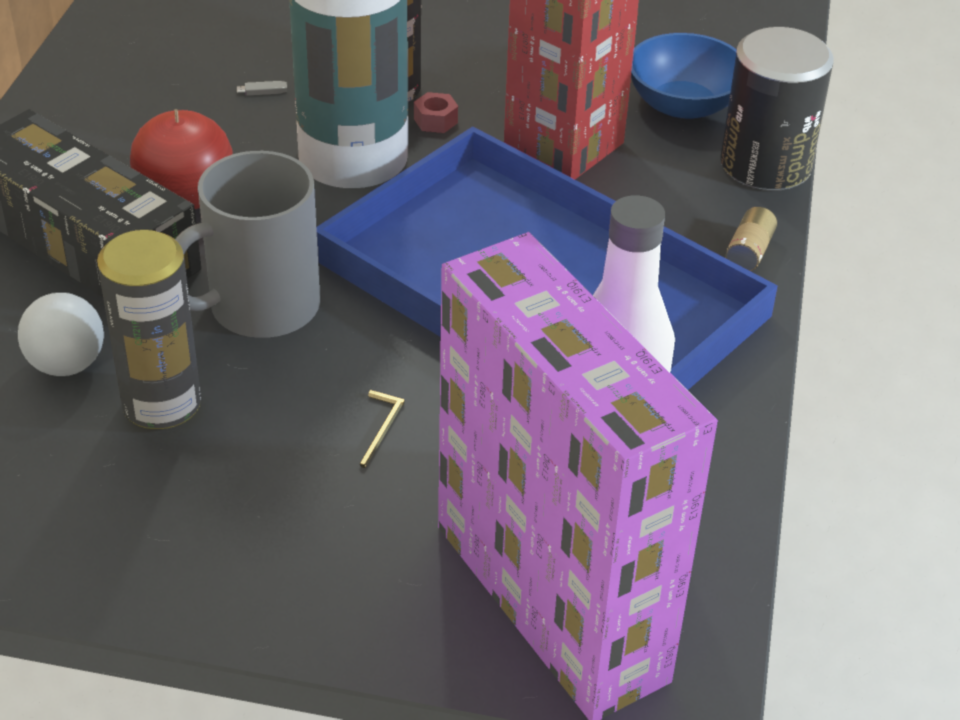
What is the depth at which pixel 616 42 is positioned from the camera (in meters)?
1.278

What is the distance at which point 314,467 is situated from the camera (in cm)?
109.0

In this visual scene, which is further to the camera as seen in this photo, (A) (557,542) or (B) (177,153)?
(B) (177,153)

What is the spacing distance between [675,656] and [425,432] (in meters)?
0.252

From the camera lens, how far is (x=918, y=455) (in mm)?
2415

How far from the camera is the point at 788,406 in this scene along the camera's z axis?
1.143 meters

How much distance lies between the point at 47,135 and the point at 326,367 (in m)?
0.292

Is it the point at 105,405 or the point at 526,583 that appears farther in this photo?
the point at 105,405

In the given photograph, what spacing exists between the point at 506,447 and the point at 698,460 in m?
0.125

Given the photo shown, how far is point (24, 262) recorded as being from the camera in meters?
1.235

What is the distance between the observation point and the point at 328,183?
1.313 m

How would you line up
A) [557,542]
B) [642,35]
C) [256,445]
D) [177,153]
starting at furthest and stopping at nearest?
[642,35] > [177,153] > [256,445] > [557,542]

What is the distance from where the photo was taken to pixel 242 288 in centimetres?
115.1

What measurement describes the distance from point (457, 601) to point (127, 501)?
226mm

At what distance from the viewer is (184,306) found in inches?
41.60

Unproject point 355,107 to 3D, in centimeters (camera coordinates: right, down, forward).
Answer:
(-9.5, -19.2, 126.0)

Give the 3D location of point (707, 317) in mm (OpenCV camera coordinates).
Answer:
(165, -31, 1205)
